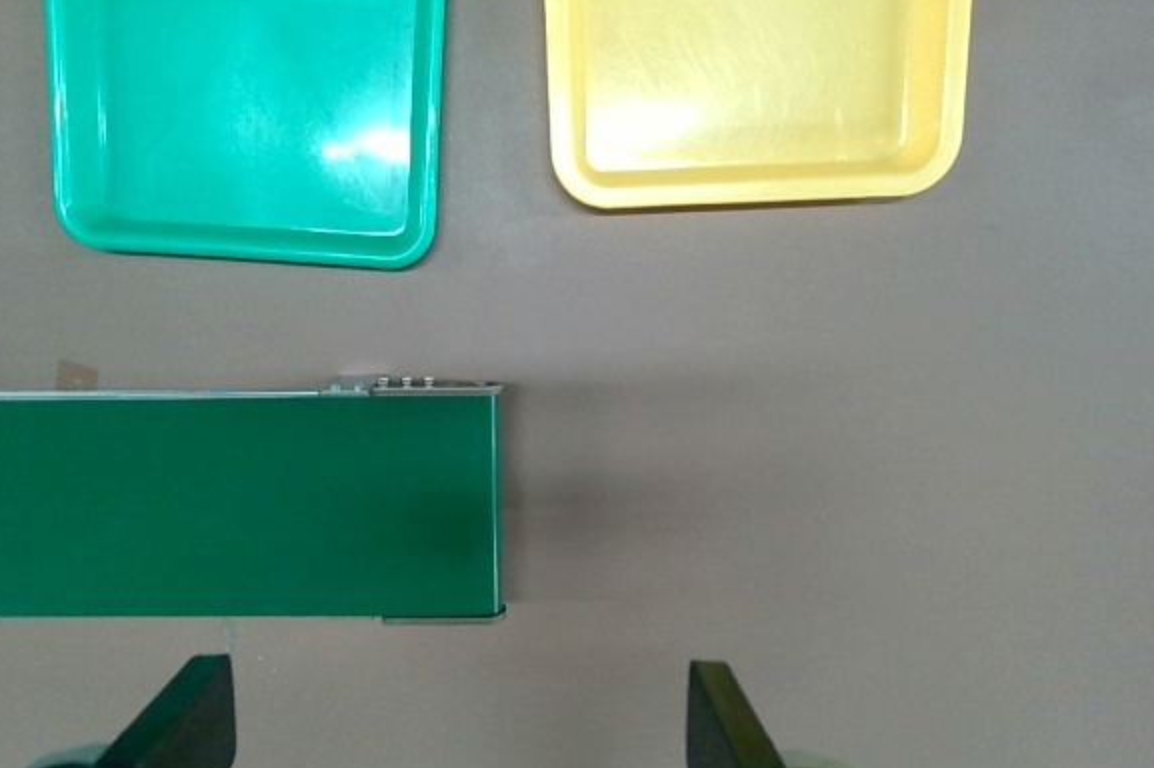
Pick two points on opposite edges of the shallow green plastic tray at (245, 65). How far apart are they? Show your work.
Physical size ≈ 25.4 cm
Edge pixels: (51, 92), (441, 92)
Size in the image = 441 - 51 = 390 px
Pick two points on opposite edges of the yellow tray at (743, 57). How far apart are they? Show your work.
Physical size ≈ 26.7 cm
Edge pixels: (549, 62), (967, 62)
Size in the image = 967 - 549 = 418 px
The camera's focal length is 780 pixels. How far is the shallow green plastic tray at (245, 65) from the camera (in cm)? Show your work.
Distance = focal length × physical size / size in the image = 780 × 25.4 / 390 = 50.8 cm
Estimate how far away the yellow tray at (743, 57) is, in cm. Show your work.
Distance = focal length × physical size / size in the image = 780 × 26.7 / 418 = 49.8 cm
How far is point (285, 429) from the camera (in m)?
0.491
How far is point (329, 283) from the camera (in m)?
0.543
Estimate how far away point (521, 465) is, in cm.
56.8
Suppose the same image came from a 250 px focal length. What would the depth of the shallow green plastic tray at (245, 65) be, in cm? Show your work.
Distance = focal length × physical size / size in the image = 250 × 25.4 / 390 = 16.3 cm
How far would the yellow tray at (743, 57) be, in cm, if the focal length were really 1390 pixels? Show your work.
Distance = focal length × physical size / size in the image = 1390 × 26.7 / 418 = 88.8 cm
